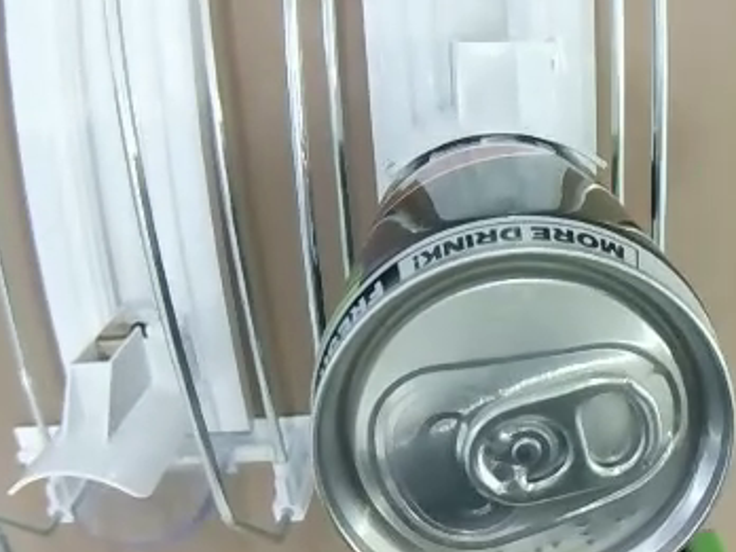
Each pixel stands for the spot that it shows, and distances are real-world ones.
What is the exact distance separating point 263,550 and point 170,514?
3.9cm

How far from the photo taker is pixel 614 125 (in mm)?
219

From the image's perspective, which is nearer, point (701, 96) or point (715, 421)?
point (715, 421)

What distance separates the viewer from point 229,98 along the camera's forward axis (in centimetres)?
22.9

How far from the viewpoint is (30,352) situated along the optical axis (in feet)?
0.872

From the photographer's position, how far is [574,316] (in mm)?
88

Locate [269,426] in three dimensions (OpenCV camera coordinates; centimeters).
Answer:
(-3.4, 5.0, 25.5)

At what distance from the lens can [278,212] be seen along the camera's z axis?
23.8 centimetres

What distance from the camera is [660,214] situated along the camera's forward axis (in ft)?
0.731

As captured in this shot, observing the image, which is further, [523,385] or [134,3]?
[134,3]

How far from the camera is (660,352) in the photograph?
87 millimetres

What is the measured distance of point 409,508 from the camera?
0.097 m

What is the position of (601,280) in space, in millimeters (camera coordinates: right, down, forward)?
(27, 0, 86)

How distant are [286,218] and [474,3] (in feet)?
0.283

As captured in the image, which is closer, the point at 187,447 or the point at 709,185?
the point at 709,185

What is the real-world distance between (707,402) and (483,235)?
0.035 meters

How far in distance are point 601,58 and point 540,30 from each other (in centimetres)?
2.1
